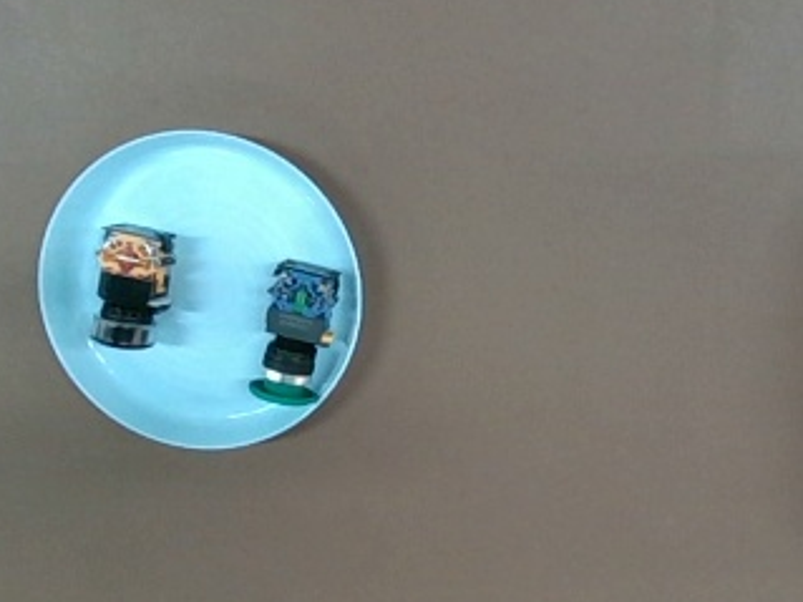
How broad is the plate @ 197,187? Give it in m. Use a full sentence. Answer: In reality, the plate @ 197,187 is 0.190 m wide.
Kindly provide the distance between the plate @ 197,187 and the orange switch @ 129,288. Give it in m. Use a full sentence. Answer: Between the plate @ 197,187 and the orange switch @ 129,288, the distance is 0.069 m.
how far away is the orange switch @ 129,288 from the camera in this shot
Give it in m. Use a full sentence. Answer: In this image, the depth of the orange switch @ 129,288 is roughly 0.550 m.
